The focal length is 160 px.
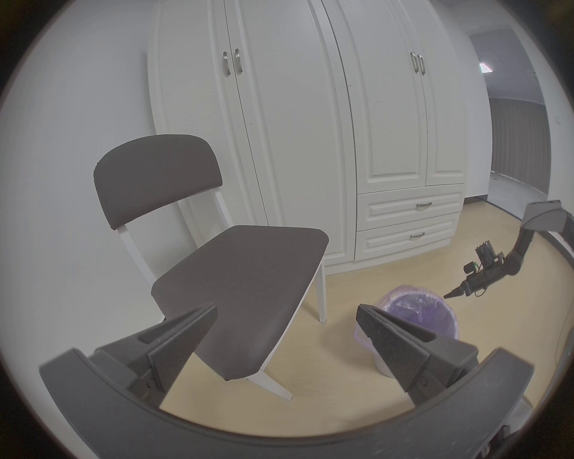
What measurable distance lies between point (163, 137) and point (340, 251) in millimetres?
848

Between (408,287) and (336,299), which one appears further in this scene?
(336,299)

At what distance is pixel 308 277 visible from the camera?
0.935 feet

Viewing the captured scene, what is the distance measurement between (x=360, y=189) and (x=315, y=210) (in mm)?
218

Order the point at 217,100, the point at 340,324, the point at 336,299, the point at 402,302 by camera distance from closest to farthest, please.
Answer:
the point at 402,302 → the point at 217,100 → the point at 340,324 → the point at 336,299

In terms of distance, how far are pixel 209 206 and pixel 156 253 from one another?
1.347 ft

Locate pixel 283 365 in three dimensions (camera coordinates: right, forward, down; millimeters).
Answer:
(-12, 458, 501)

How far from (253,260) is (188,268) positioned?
0.606 ft

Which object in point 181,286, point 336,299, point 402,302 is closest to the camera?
point 181,286

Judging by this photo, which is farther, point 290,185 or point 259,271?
point 290,185

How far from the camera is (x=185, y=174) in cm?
40.2

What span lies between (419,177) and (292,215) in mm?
648

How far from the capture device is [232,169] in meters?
0.57

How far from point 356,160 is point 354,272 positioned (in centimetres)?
59.3

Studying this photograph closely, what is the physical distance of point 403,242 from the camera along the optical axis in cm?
73.9

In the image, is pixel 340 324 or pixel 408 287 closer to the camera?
pixel 408 287

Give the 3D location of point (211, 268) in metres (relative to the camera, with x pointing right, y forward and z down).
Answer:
(-0.178, 0.341, 0.092)

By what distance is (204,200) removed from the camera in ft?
2.04

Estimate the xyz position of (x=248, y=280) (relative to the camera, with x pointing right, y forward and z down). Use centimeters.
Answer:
(-7.5, 28.9, 9.7)

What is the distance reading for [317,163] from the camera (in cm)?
56.6

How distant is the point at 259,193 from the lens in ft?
2.02

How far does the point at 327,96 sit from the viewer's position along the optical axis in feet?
1.47

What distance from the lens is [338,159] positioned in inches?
21.95
